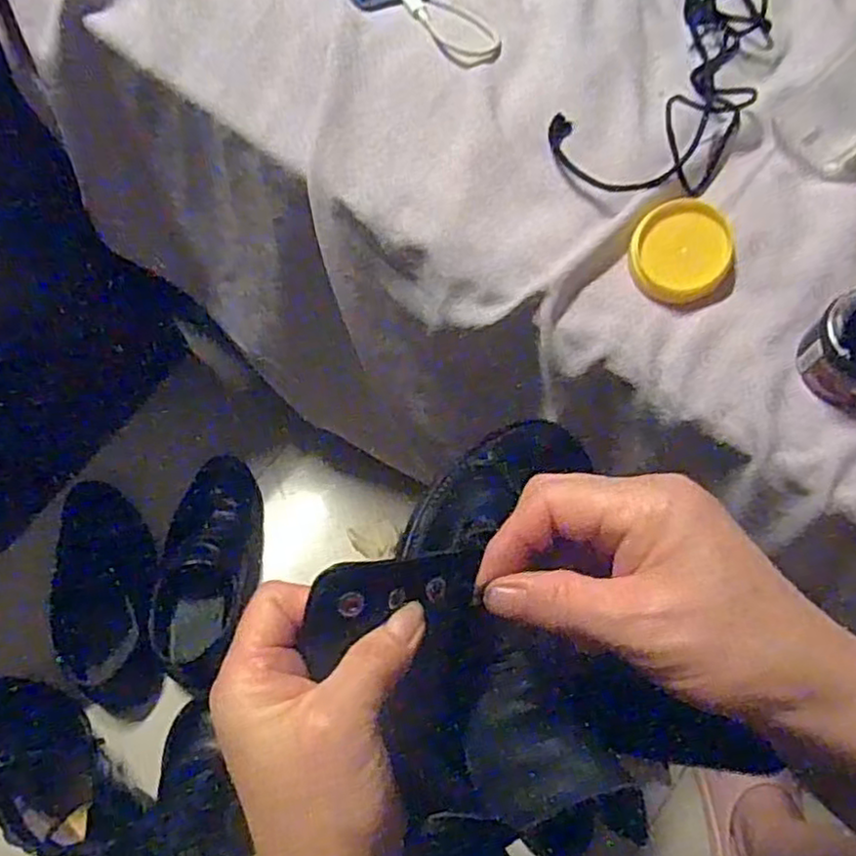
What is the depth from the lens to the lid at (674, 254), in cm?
40.3
